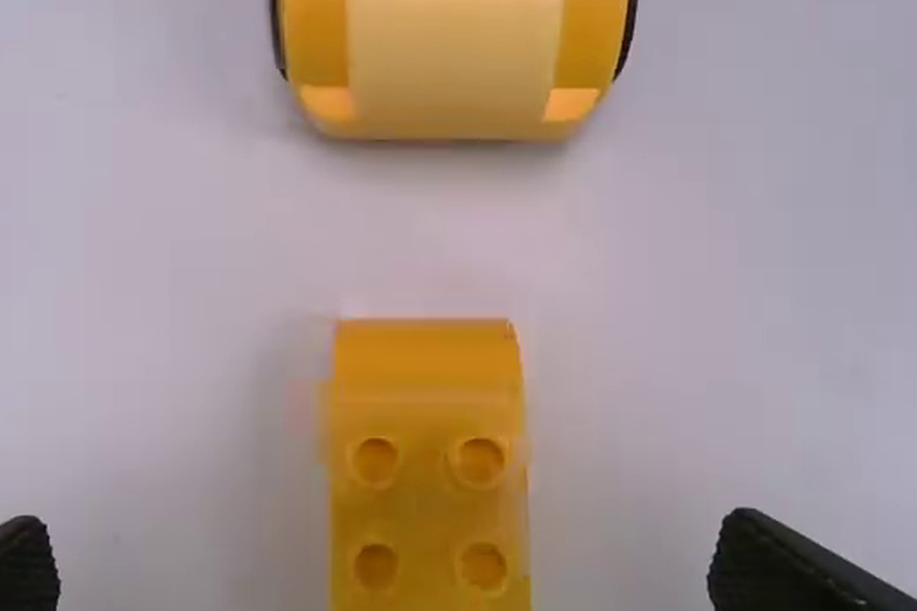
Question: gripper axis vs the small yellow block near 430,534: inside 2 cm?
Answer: Yes.

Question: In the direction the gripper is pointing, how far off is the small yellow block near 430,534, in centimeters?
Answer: 1.0 cm.

